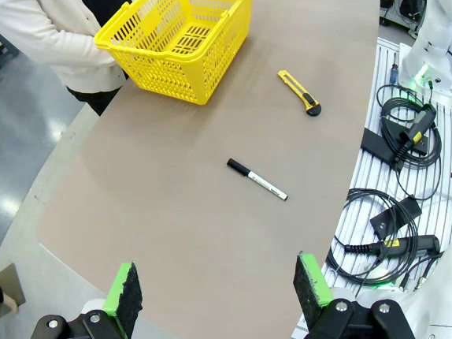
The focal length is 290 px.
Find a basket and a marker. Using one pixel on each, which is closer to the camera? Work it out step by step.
Basket: pixel (177, 39), depth ≈ 73.1 cm
Marker: pixel (236, 166), depth ≈ 55.5 cm
Comparison: 55.5 < 73.1
Answer: marker
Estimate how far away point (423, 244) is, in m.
0.53
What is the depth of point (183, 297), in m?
0.48
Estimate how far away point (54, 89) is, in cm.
208.6
